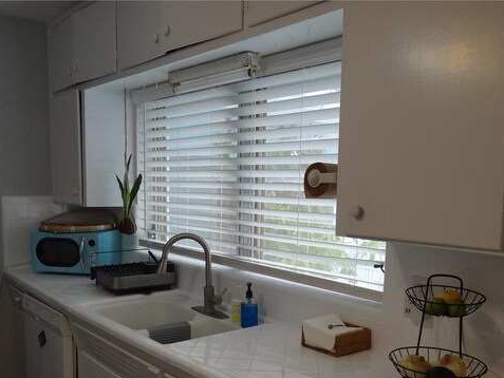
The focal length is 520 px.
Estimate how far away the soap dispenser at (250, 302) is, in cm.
210.0
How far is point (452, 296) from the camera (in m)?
1.406
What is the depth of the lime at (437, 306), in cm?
140.6
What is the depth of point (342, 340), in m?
1.716
